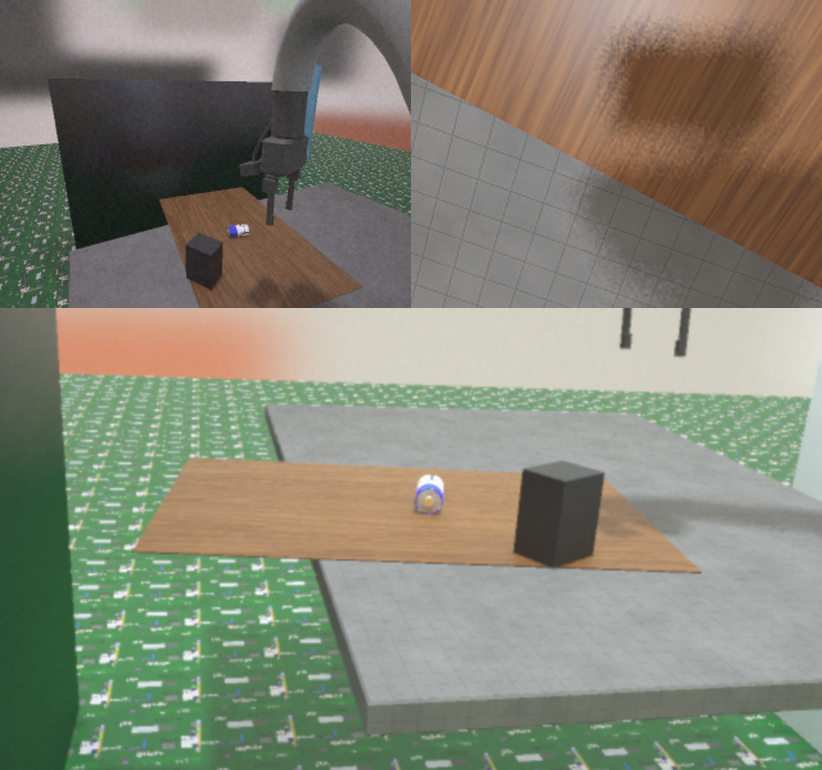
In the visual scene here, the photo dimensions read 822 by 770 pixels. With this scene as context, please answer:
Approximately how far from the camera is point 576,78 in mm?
283

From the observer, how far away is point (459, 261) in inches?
12.32

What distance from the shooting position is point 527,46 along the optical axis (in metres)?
0.281

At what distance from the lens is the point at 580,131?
0.289 metres

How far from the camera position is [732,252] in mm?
299

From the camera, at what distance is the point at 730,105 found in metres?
0.280

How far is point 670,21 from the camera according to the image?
0.273 m
